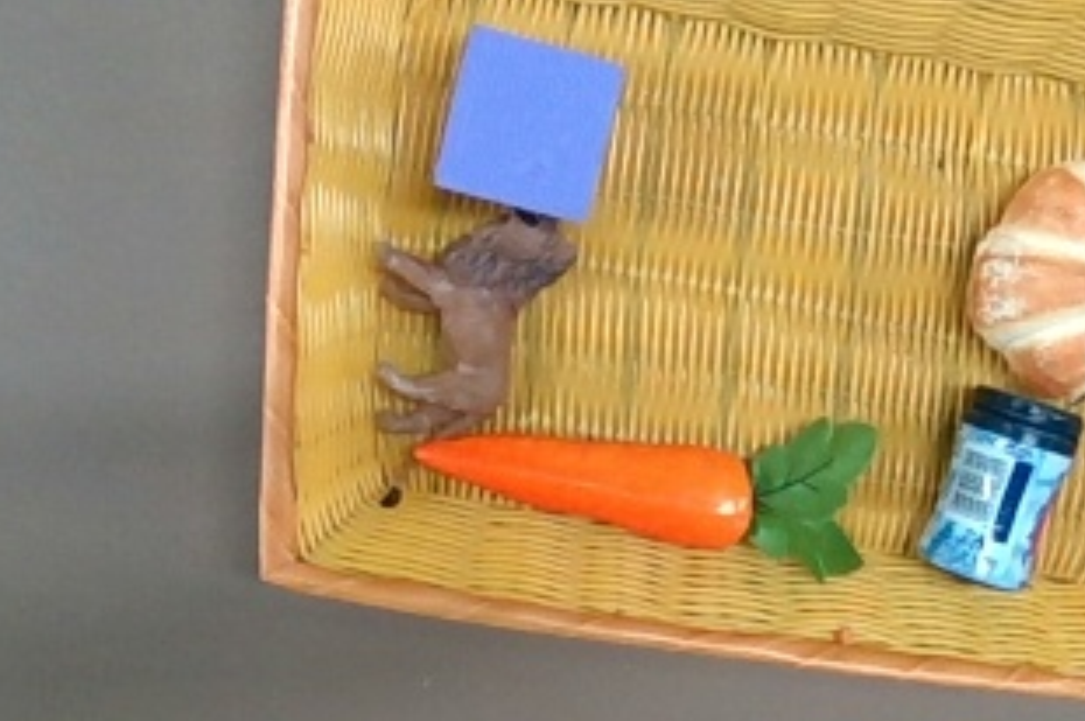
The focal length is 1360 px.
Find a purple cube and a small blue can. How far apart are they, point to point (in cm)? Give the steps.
Purple cube: pixel (530, 124), depth ≈ 50.4 cm
Small blue can: pixel (1002, 488), depth ≈ 55.1 cm
Difference in the image plane ≈ 23.2 cm
Depth difference = 55.1 - 50.4 = 4.7 cm
Total distance = √(difference in the image plane² + depth difference²) = √(23.2² + 4.7²) = 23.7 cm
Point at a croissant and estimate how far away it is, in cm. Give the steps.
Position in the image: (1072, 278)
Edge pixels: (1061, 404), (1073, 163)
Apparent size = √((1073 - 1061)² + (404 - 163)²) = 241 px
Real size ≈ 9.8 cm
Distance from the camera = focal length × real size / apparent size = 1360 × 9.8 / 241 = 55.3 cm
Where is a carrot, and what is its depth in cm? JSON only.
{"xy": [600, 484], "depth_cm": 56.6}
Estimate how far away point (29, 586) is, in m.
0.594
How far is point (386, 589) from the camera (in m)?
0.534
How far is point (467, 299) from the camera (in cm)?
54.7
